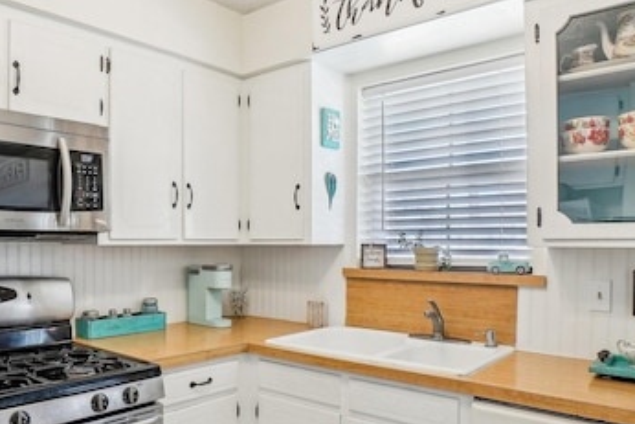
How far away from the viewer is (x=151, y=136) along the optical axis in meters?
2.45

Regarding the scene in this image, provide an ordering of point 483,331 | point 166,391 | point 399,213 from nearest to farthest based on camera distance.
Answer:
point 166,391 → point 483,331 → point 399,213

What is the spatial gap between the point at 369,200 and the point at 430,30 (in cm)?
90

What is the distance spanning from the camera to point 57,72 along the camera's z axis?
2074mm

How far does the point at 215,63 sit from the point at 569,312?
76.0 inches

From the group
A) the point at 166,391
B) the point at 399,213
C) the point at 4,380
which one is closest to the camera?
the point at 4,380

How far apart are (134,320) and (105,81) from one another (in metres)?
1.10

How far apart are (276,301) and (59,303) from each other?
127 centimetres

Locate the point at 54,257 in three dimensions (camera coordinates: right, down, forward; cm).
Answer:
(-119, 21, 231)

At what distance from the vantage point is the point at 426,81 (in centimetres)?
281

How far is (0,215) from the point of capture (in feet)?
5.82

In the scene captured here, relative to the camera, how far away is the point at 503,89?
262 cm

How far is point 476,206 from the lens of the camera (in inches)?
104

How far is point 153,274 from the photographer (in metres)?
2.76

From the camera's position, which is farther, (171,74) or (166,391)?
(171,74)

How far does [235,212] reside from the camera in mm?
2869

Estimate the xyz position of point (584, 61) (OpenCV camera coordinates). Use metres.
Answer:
(0.89, -0.51, 2.08)

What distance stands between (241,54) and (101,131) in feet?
3.47

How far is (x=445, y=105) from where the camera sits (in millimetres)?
2766

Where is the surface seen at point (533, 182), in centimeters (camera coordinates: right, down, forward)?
(75, -10, 212)

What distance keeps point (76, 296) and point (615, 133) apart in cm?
222

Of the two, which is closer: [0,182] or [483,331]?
[0,182]

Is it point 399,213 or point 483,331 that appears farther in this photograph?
point 399,213
